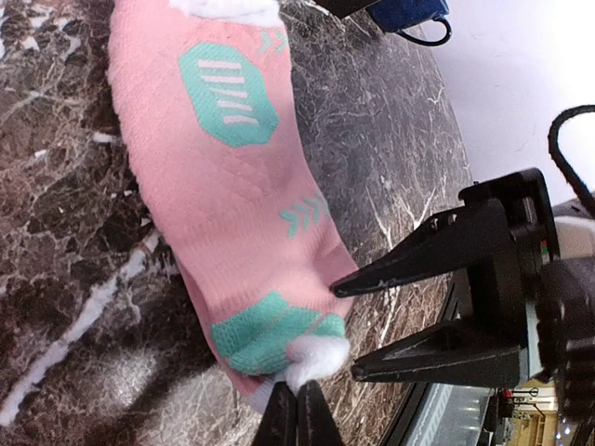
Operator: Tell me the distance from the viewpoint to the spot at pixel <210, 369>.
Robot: The distance from the camera to the spot at pixel <210, 369> comes out to 11.7 cm.
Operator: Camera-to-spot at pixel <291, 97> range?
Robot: From the viewpoint of this photo, the spot at pixel <291, 97> is 15.7 cm away.
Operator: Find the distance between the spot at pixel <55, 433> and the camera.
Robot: The image puts the spot at pixel <55, 433> at a depth of 6.8 cm.
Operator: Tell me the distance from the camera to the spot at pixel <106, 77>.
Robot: The distance between the lens and the spot at pixel <106, 77> is 9.8 cm.
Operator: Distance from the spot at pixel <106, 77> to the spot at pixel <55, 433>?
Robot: Going straight from the spot at pixel <55, 433> to the spot at pixel <106, 77> covers 12.7 cm.
